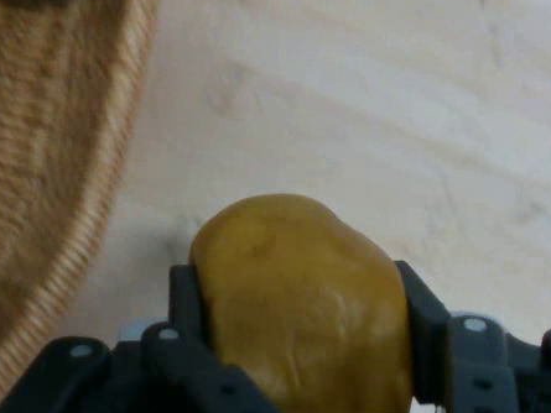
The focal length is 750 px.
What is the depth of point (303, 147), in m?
0.316
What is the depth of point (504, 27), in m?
0.317
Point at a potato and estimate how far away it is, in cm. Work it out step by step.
Position in the image: (302, 298)
Edges: (206, 310), (407, 301)
Size in the image = √((407 − 206)² + (310 − 301)²) = 201 px
Actual size ≈ 4.5 cm
Depth = focal length × actual size / size in the image = 750 × 4.5 / 201 = 16.8 cm
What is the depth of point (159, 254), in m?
0.311
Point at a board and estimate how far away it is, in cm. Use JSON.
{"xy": [389, 68], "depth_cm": 31.9}
